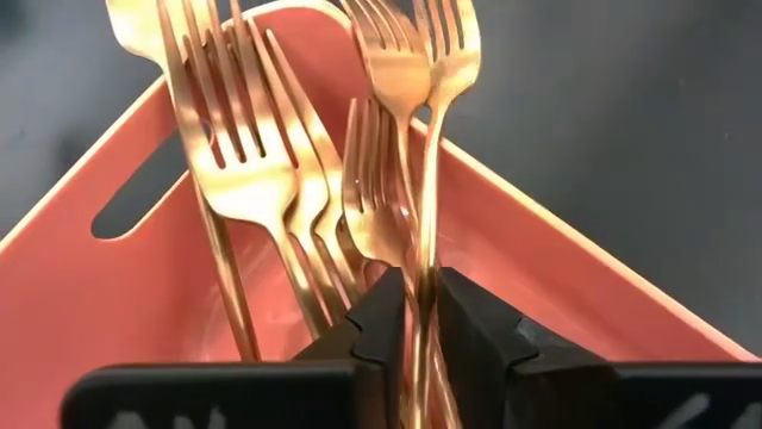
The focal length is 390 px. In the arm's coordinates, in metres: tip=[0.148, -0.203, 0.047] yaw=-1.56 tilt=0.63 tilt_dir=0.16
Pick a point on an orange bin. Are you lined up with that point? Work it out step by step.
Orange bin: at (106, 274)
Going straight down, the gripper lands at: (420, 285)
Gap right in the image ≈ -0.101 m
Gap up in the image ≈ 0.005 m
Image right, in the arm's axes = (cos(yaw), sin(yaw)) = (cos(-1.56), sin(-1.56)) = (0.011, -1.000)
Image up, in the arm's axes = (-sin(yaw), cos(yaw)) = (1.000, 0.011)
Move = gap right × image right + gap up × image up = -0.101 × (0.011, -1.000) + 0.005 × (1.000, 0.011) = (0.004, 0.101) m
Goal = tip + move = (0.148, -0.203) + (0.004, 0.101) = (0.152, -0.102) m
Distance to move = √(0.004² + 0.101²) = 0.101 m
Lined up (within 0.02 m)? 0.101 ≥ 0.02, so no
